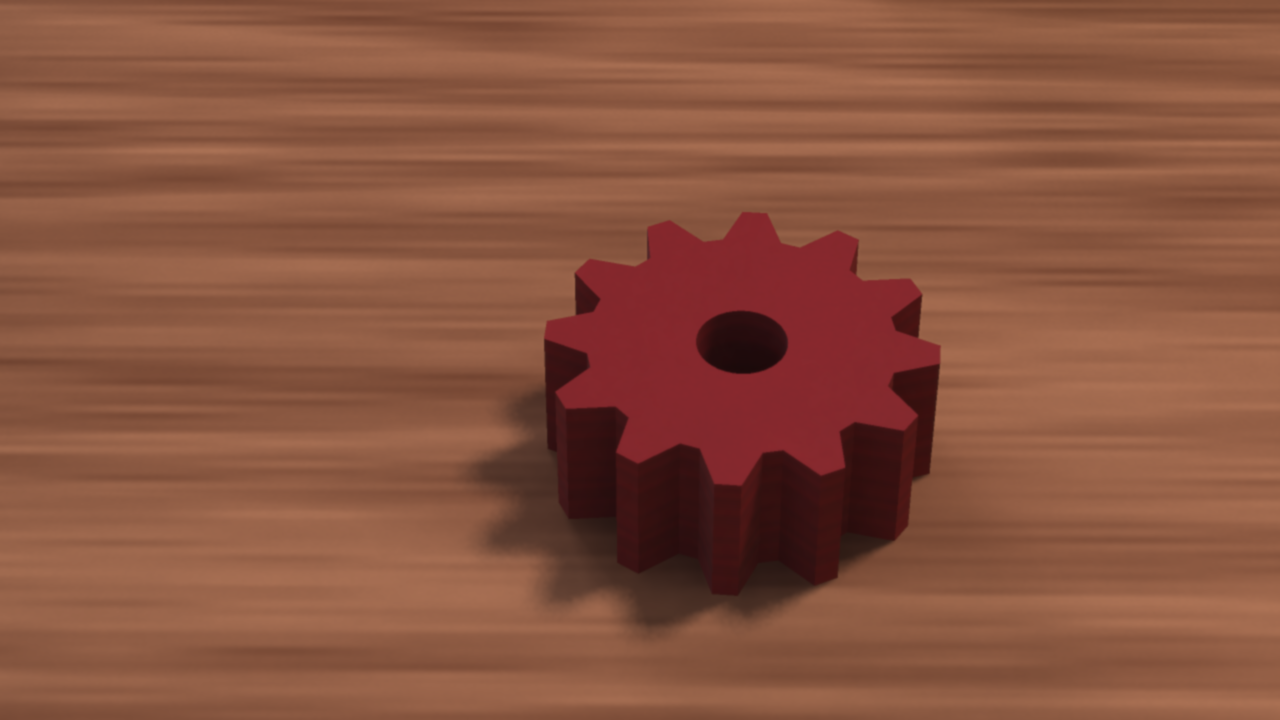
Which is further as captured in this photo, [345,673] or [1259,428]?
[1259,428]

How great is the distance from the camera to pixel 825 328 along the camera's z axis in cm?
40.7

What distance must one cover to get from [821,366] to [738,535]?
2.7cm

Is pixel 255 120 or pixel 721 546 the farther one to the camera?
pixel 255 120

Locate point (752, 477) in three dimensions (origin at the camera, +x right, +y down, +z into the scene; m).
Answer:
(0.015, 0.015, 0.389)

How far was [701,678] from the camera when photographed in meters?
0.39

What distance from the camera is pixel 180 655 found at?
39.4 centimetres

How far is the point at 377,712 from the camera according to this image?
0.39 metres

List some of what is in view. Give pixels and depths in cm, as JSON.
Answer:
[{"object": "gear", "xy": [740, 401], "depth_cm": 39.7}]

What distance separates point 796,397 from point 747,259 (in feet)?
0.09

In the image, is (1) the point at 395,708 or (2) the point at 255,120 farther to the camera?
(2) the point at 255,120

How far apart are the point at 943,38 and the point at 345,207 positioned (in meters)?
0.10

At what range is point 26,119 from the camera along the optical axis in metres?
0.47

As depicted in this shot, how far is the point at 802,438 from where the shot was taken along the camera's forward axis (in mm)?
392

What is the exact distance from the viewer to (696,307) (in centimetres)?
41.1

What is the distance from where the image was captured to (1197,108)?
1.562 feet

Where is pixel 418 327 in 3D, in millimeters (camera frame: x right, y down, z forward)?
(-33, -5, 439)

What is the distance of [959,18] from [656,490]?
5.26 inches
